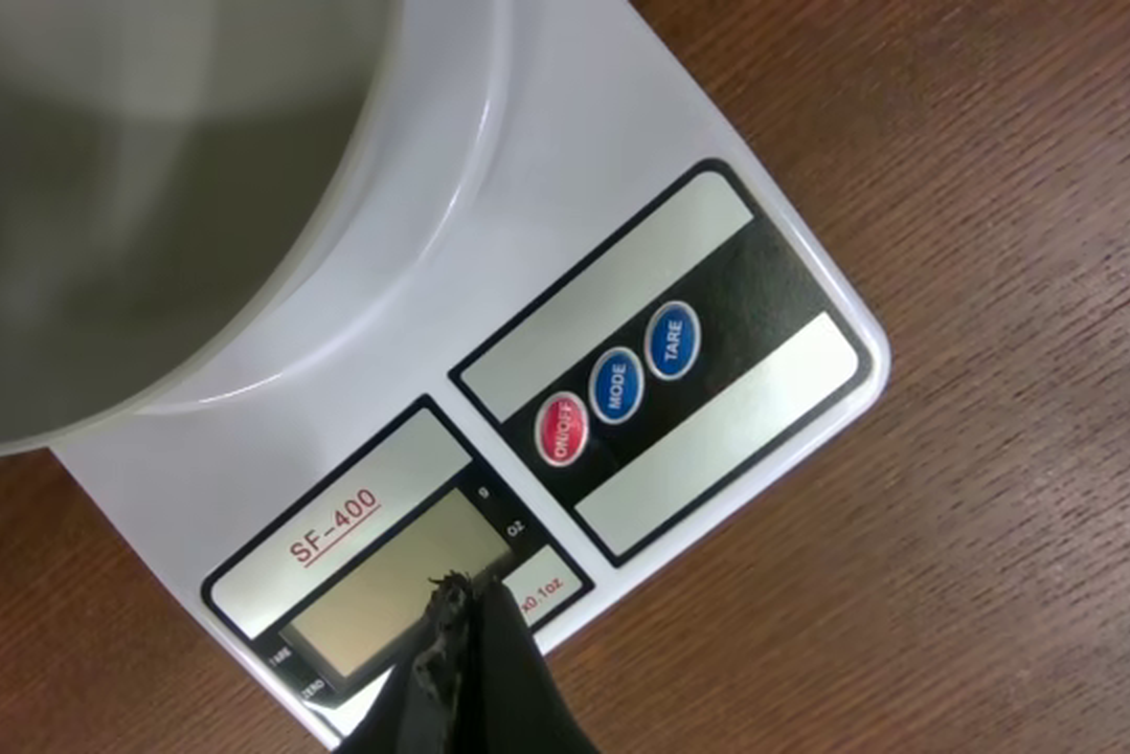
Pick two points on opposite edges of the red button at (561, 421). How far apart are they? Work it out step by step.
Physical size ≈ 1.6 cm
Edge pixels: (561, 392), (561, 466)
Size in pixels = 466 - 392 = 74 px
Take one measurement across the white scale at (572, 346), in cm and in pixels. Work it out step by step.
Physical size ≈ 15.2 cm
Edge pixels: (166, 586), (730, 128)
Size in pixels = √((730 - 166)² + (586 - 128)²) = 727 px
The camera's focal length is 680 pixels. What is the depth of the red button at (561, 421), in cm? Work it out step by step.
Distance from the camera = focal length × physical size / size in pixels = 680 × 1.6 / 74 = 14.7 cm
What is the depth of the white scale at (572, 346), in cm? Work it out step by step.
Distance from the camera = focal length × physical size / size in pixels = 680 × 15.2 / 727 = 14.2 cm
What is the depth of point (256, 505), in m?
0.145
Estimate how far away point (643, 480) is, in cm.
14.3
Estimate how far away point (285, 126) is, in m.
0.118
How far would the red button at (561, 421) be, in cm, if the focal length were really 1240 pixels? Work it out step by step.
Distance from the camera = focal length × physical size / size in pixels = 1240 × 1.6 / 74 = 26.8 cm
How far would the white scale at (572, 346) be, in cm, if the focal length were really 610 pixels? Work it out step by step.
Distance from the camera = focal length × physical size / size in pixels = 610 × 15.2 / 727 = 12.8 cm
